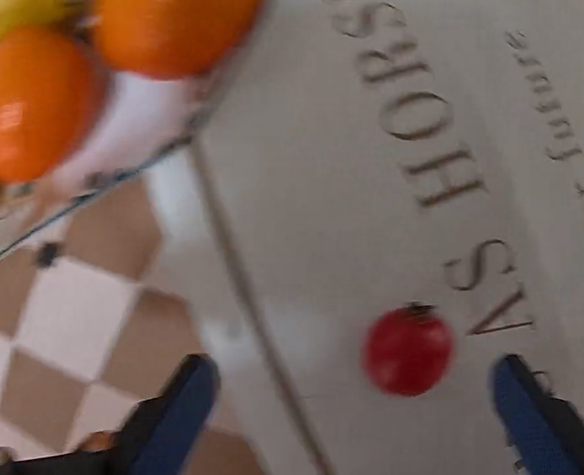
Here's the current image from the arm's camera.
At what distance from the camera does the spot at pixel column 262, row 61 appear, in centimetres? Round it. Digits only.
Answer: 16
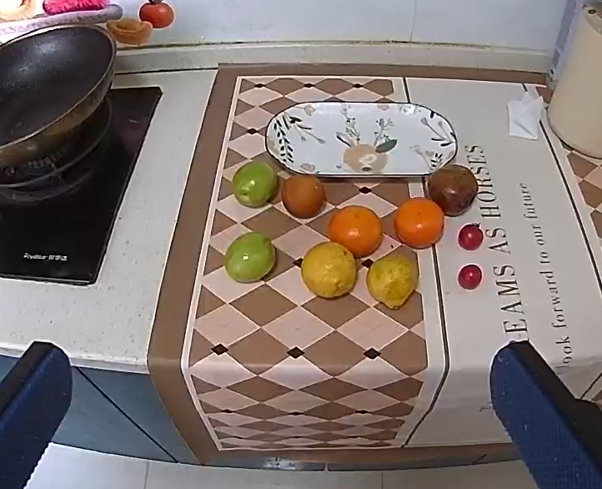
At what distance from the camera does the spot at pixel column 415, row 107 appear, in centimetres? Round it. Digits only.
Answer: 76
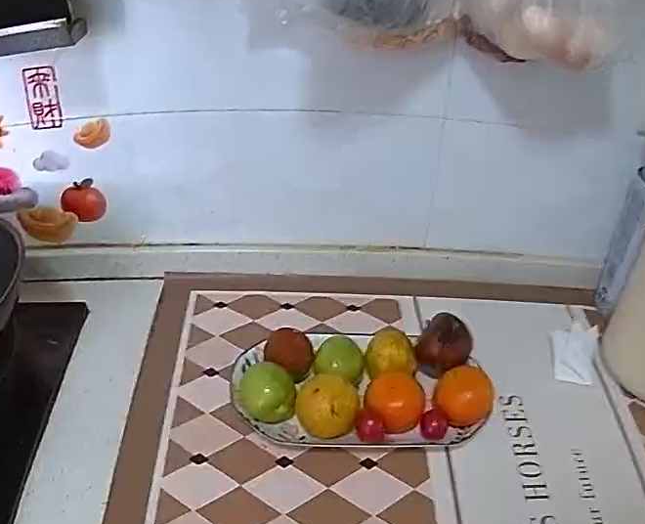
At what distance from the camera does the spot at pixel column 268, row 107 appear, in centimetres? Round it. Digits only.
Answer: 68
